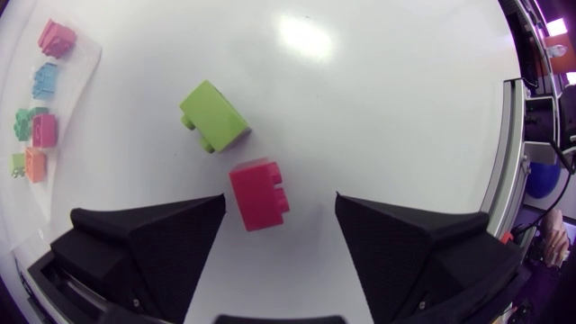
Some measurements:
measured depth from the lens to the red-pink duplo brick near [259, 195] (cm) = 9.5
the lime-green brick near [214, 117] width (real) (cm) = 2.0
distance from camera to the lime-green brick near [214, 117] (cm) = 9.1
